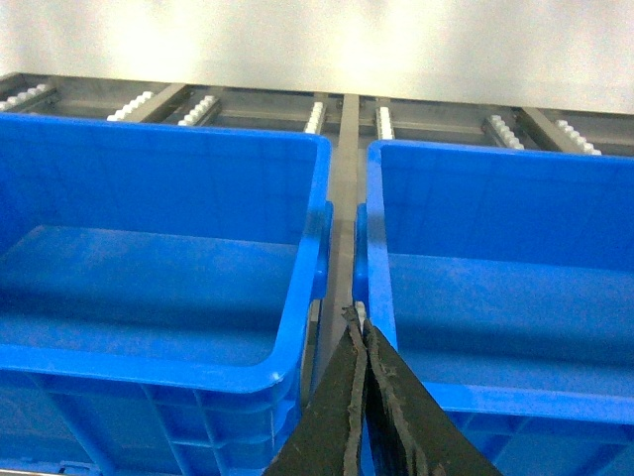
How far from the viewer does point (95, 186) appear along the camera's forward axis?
50.7 centimetres

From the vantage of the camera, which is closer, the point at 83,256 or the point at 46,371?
the point at 46,371

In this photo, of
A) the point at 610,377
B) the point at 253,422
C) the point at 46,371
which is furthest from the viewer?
the point at 610,377

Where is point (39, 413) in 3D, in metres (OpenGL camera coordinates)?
(-0.178, -0.103, -0.249)

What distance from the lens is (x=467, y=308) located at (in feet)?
1.55

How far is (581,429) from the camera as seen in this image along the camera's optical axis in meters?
0.21

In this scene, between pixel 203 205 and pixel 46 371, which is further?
pixel 203 205

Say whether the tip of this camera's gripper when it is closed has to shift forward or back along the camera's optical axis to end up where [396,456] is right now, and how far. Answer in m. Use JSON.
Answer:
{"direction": "back", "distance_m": 0.032}

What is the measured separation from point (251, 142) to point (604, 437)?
397 mm

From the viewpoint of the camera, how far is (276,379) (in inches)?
8.08

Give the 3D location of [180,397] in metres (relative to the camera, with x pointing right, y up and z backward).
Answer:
(-0.080, -0.083, -0.222)

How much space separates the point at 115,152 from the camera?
1.545 feet

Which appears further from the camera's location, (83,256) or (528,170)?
(83,256)

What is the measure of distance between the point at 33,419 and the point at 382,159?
1.249 ft

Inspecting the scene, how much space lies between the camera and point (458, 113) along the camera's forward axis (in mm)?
1017

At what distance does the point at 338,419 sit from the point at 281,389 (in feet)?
0.52

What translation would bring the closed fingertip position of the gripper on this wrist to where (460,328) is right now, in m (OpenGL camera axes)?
(0.144, -0.068, -0.349)

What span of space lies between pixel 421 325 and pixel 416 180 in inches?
6.55

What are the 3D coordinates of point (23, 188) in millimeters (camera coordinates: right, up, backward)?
(-391, 77, -516)

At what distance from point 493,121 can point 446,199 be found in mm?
617

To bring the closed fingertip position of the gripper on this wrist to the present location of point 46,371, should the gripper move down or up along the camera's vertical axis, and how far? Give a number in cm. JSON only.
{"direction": "down", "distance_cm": 4.0}

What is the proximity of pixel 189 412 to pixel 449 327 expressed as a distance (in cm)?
30.9

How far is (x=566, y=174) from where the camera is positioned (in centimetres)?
44.8

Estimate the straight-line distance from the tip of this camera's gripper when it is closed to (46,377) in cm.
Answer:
20.5

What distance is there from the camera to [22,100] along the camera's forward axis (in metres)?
0.97

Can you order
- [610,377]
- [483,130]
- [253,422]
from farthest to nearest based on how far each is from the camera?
1. [483,130]
2. [610,377]
3. [253,422]

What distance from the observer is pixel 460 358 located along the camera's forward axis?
42.3cm
